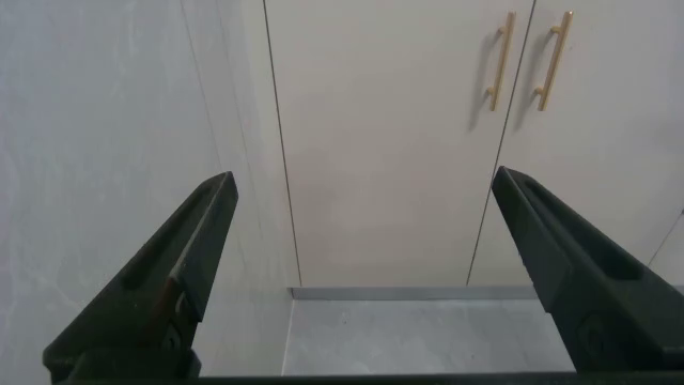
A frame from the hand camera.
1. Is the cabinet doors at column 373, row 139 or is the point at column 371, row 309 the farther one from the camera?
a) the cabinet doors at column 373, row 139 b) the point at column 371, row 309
b
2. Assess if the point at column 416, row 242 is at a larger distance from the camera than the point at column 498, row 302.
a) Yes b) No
b
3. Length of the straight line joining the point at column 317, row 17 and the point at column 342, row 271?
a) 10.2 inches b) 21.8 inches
b
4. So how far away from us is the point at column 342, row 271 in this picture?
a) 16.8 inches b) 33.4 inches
b
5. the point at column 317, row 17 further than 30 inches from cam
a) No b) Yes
a
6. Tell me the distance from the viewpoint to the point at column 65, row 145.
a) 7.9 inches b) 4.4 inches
a
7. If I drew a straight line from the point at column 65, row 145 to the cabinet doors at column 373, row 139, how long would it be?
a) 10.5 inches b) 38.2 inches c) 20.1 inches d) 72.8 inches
c
